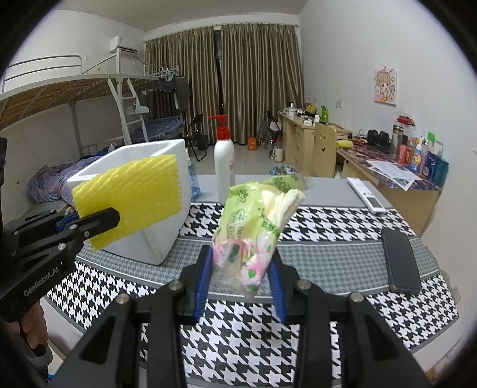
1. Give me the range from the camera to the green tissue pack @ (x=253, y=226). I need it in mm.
It's roughly 111 millimetres from the lens.
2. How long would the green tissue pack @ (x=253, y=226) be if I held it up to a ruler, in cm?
8.3 centimetres or so.
